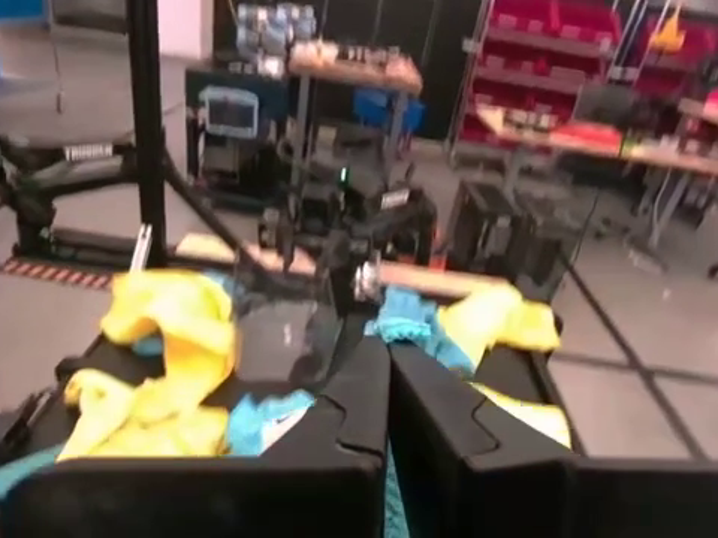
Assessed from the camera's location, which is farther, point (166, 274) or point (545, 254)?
point (545, 254)

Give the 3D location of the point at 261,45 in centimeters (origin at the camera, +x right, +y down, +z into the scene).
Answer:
(-54.9, -125.0, 269.2)

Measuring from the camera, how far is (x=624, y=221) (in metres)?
3.80

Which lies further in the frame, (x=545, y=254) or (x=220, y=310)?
(x=545, y=254)

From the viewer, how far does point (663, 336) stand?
8.570 feet

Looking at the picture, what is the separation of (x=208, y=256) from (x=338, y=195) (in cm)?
34.6

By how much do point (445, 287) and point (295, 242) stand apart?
423 millimetres

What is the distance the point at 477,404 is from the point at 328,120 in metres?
3.51

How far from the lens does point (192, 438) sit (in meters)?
0.59

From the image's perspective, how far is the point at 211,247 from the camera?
103.3cm

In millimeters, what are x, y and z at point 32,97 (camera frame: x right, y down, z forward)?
(-2761, -1447, 3977)

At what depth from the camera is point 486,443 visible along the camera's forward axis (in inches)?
2.43

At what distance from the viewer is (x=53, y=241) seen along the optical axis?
92.1cm

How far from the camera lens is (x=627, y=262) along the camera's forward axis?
3.38 metres

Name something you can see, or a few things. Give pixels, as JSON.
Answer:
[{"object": "turquoise strip", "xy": [395, 517]}]

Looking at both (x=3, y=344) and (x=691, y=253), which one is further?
(x=691, y=253)

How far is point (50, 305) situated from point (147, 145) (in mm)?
1577

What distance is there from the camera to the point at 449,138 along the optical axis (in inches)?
175.53
